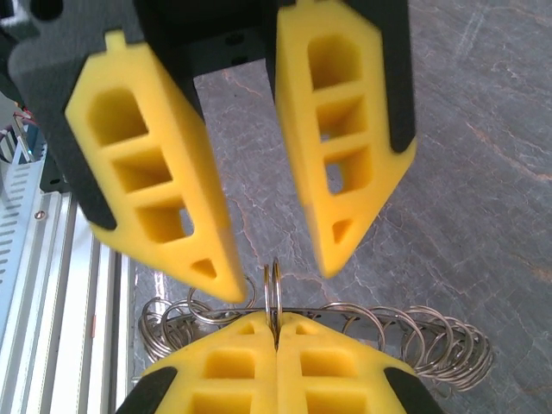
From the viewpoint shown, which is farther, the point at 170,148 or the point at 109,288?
the point at 109,288

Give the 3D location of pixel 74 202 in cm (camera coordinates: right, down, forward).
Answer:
(-22.4, -0.2, 36.5)

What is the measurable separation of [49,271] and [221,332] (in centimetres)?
32.2

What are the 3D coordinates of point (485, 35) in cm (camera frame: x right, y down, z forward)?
(29.4, -24.1, 47.8)

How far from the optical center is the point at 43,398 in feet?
0.867

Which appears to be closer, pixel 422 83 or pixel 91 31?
pixel 91 31

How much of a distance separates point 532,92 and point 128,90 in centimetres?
49.8

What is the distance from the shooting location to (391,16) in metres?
0.069

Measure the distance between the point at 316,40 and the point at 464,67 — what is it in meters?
0.468

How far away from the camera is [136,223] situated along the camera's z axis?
0.075 metres

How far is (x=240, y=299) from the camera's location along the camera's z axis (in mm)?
86

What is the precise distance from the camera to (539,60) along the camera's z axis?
442mm

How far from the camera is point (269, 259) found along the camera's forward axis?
315 millimetres

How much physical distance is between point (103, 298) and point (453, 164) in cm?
37.5

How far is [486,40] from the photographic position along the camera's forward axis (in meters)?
0.472

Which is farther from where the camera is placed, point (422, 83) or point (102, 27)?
point (422, 83)

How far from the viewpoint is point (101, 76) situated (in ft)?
0.215

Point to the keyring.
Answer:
[406,341]
